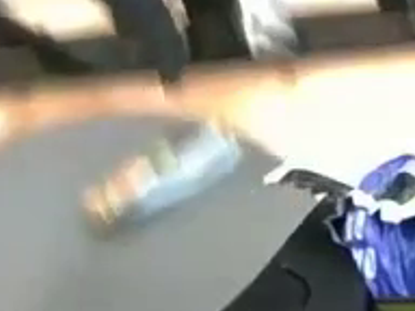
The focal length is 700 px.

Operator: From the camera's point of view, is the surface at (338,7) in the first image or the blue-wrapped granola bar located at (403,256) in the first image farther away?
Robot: surface at (338,7) in the first image
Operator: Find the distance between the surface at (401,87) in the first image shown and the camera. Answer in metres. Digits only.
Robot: 0.651
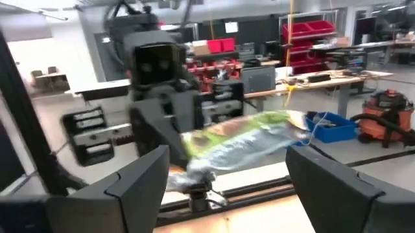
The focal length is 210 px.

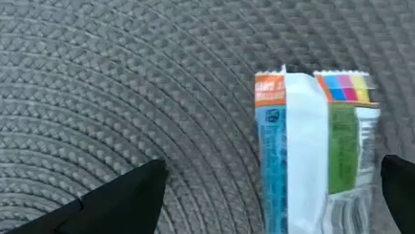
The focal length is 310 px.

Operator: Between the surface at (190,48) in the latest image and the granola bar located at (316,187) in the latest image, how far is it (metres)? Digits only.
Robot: 0.064
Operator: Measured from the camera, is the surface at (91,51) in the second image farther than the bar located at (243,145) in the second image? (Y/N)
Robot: Y
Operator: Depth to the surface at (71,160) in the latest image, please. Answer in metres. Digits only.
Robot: 0.119
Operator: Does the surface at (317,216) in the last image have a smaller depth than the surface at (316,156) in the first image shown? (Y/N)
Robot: Y
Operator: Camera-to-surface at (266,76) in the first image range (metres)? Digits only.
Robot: 0.686
